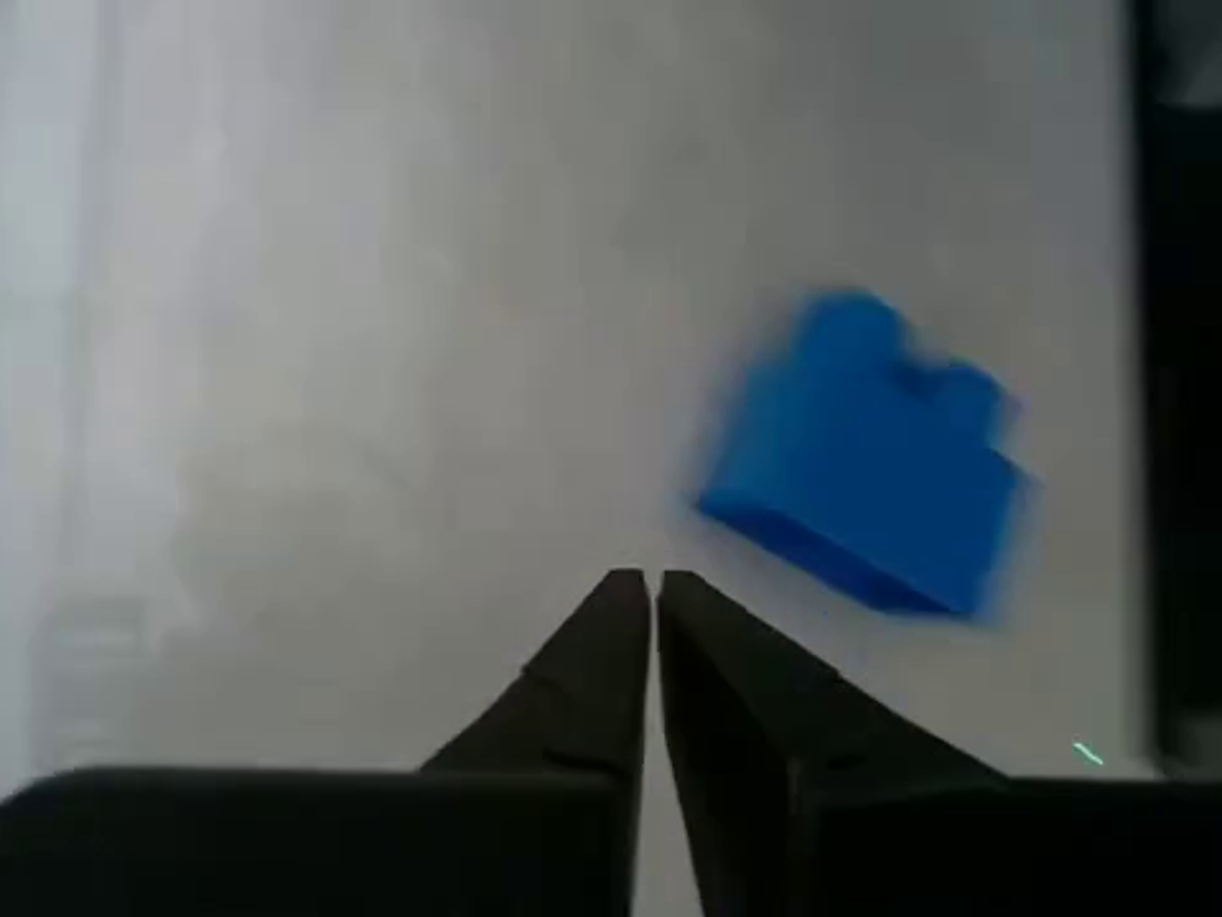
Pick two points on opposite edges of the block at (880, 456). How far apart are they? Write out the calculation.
Real size: about 6.8 cm
Opposite edges: (743, 379), (1009, 529)
Size in pixels = sqrt((1009 - 743)^2 + (529 - 379)^2) = 305 px
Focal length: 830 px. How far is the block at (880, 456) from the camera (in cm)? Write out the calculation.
Depth = focal length * real size / size in pixels = 830 * 6.8 / 305 = 18.5 cm
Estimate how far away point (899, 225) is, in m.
0.222
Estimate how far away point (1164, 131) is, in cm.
26.2
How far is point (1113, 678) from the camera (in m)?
0.236
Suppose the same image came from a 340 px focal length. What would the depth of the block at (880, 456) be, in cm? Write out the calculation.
Depth = focal length * real size / size in pixels = 340 * 6.8 / 305 = 7.6 cm
